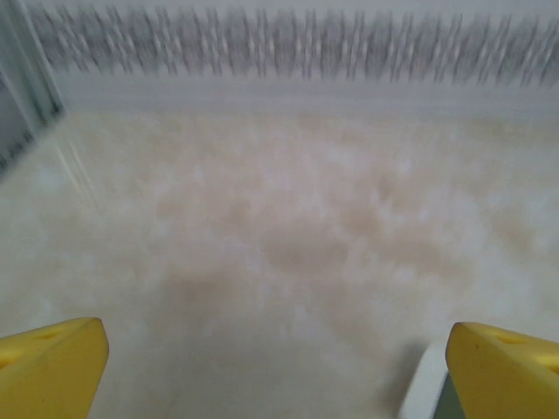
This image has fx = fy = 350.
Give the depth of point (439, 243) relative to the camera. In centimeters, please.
Its depth is about 29.3 centimeters.

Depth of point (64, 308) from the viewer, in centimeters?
23.9 centimeters or so.

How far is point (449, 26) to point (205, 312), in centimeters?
About 44.0 centimeters, straight-line.

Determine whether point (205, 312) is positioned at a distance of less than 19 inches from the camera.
Yes.

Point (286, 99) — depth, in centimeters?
It's roughly 47.6 centimeters from the lens.

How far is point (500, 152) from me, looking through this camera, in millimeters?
About 400 millimeters.

